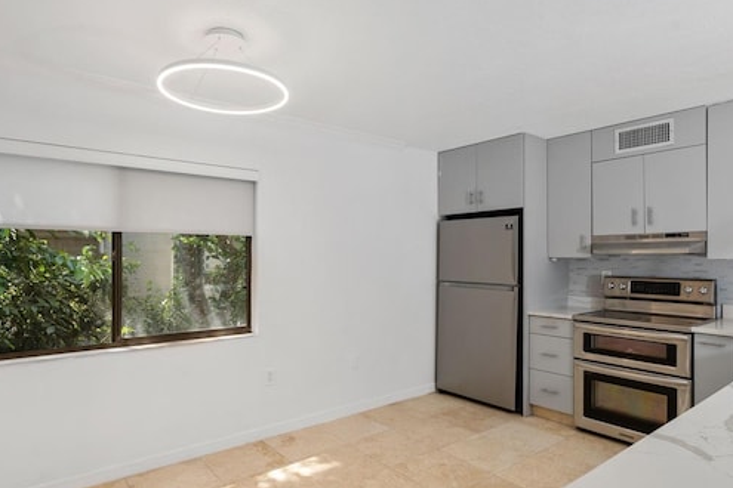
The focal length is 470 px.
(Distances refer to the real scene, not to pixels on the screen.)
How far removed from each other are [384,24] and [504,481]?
8.39 feet

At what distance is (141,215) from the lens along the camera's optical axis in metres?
2.88

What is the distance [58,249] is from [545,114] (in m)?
3.27

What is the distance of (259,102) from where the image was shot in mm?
3083

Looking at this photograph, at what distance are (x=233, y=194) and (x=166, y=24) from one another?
4.42ft

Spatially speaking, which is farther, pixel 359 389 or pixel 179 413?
pixel 359 389

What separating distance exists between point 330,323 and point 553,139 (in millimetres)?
2400

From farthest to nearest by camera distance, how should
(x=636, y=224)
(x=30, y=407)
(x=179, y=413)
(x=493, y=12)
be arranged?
1. (x=636, y=224)
2. (x=179, y=413)
3. (x=30, y=407)
4. (x=493, y=12)

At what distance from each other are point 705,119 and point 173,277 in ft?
12.0

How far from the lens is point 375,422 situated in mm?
3718

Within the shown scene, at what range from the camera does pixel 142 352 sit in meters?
2.86

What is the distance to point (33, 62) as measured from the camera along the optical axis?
7.92ft

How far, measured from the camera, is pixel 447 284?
174 inches

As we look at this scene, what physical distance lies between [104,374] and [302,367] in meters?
1.40

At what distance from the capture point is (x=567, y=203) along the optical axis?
13.0 feet

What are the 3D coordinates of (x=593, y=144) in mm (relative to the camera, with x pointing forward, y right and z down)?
(3807, 1760, -774)

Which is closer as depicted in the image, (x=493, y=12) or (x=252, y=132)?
(x=493, y=12)

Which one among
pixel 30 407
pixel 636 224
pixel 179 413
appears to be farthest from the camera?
pixel 636 224

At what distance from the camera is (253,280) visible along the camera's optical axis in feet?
11.1

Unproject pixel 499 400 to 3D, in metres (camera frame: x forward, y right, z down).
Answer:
(3.98, 1.11, 1.31)

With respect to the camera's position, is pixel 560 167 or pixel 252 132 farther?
pixel 560 167

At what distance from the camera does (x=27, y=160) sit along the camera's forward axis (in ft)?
8.23

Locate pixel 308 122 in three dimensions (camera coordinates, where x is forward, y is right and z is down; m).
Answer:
(3.52, -0.43, -0.90)
